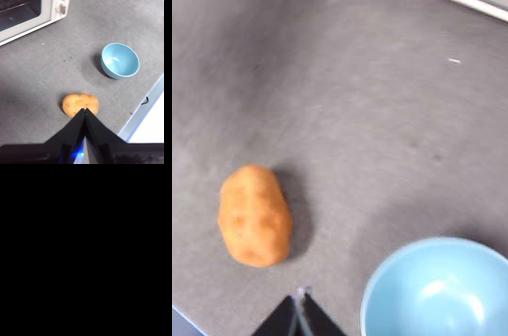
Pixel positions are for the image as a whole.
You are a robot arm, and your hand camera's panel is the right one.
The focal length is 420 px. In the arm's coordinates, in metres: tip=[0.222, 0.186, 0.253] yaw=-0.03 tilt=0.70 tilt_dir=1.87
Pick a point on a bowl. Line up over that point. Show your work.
Bowl: at (454, 315)
Spot straight below the gripper: (366, 330)
Gap right in the picture ~ 0.066 m
Gap up in the picture ~ 0.014 m
Picture right, in the arm's axes = (cos(yaw), sin(yaw)) = (cos(-0.03), sin(-0.03)) = (1.000, -0.030)
Picture up, in the arm's axes = (-sin(yaw), cos(yaw)) = (0.030, 1.000)
Move = gap right * picture right + gap up * picture up = 0.066 * (1.000, -0.030) + 0.014 * (0.030, 1.000) = (0.066, 0.012) m
Target = tip + move = (0.222, 0.186) + (0.066, 0.012) = (0.288, 0.198) m
Length of the move = sqrt(0.066**2 + 0.012**2) = 0.067 m
Already lined up (within 0.02 m)? 0.067 >= 0.02, so no
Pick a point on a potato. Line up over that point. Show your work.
Potato: at (255, 216)
Spot straight below the gripper: (366, 330)
Gap right in the picture ~ -0.091 m
Gap up in the picture ~ 0.094 m
Picture right, in the arm's axes = (cos(yaw), sin(yaw)) = (cos(-0.03), sin(-0.03)) = (1.000, -0.030)
Picture up, in the arm's axes = (-sin(yaw), cos(yaw)) = (0.030, 1.000)
Move = gap right * picture right + gap up * picture up = -0.091 * (1.000, -0.030) + 0.094 * (0.030, 1.000) = (-0.088, 0.097) m
Target = tip + move = (0.222, 0.186) + (-0.088, 0.097) = (0.134, 0.283) m
Length of the move = sqrt((-0.088)**2 + 0.097**2) = 0.131 m
Already lined up (within 0.02 m)? 0.131 >= 0.02, so no
